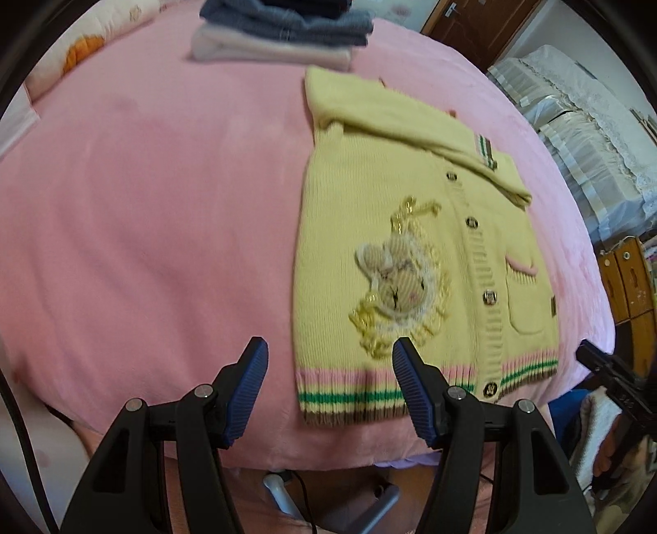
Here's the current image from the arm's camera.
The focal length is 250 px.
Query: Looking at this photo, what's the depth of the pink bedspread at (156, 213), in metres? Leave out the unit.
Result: 0.144
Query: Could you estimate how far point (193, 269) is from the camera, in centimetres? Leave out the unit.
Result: 14.0
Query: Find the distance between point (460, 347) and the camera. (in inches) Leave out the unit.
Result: 6.5
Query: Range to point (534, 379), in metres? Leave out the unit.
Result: 0.189
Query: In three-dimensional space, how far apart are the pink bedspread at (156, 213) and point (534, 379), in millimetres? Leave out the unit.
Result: 379
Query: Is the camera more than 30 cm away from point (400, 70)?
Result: Yes.
